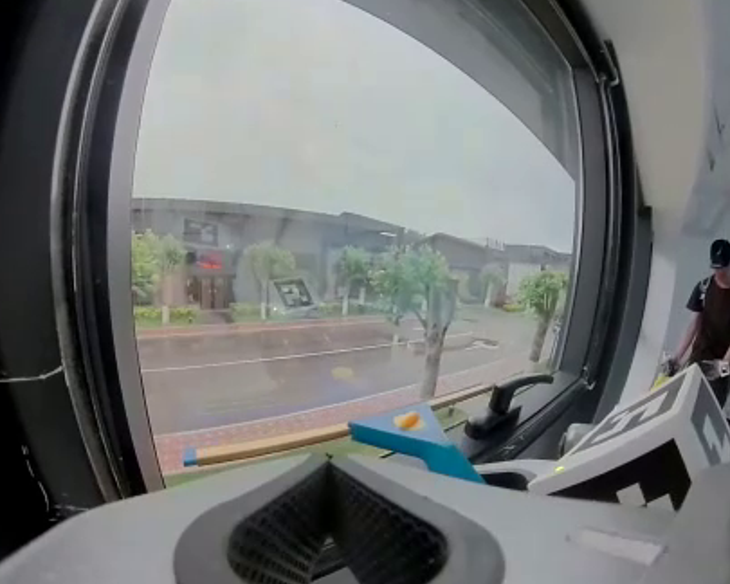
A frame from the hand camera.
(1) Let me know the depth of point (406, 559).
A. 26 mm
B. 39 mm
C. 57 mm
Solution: C
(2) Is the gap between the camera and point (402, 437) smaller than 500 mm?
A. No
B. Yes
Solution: B
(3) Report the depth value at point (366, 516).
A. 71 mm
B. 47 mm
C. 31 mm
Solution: A
